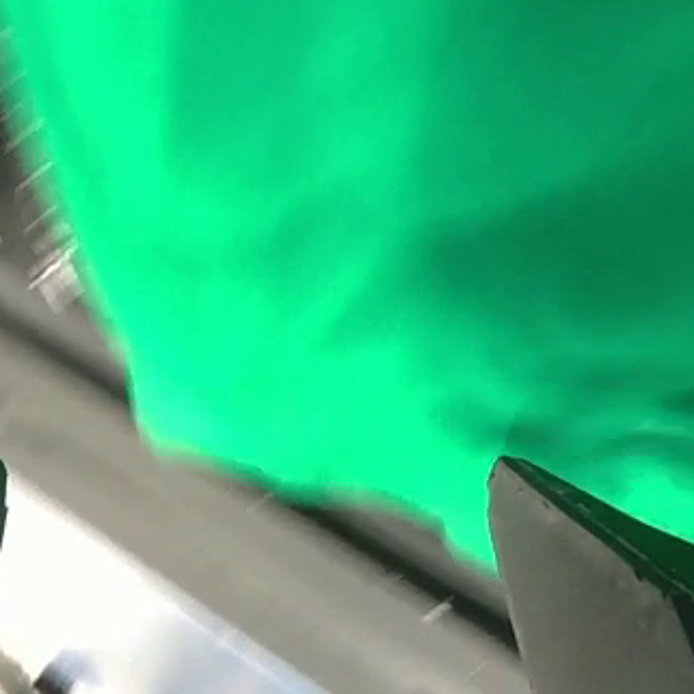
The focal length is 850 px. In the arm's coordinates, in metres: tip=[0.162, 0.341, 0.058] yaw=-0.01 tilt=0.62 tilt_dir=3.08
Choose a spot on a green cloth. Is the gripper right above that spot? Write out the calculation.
Green cloth: at (470, 148)
Going straight down, the gripper lands at: (368, 328)
Gap right in the image: about 0.014 m
Gap up in the image: about 0.047 m
Image right, in the arm's axes = (cos(yaw), sin(yaw)) = (cos(-0.01), sin(-0.01)) = (1.000, -0.010)
Image up, in the arm's axes = (-sin(yaw), cos(yaw)) = (0.010, 1.000)
Move = gap right * image right + gap up * image up = 0.014 * (1.000, -0.010) + 0.047 * (0.010, 1.000) = (0.014, 0.047) m
New position = tip + move = (0.162, 0.341) + (0.014, 0.047) = (0.176, 0.388) m
Distance to move = sqrt(0.014^2 + 0.047^2) = 0.049 m
Lined up (within 0.02 m)? 0.049 >= 0.02, so no
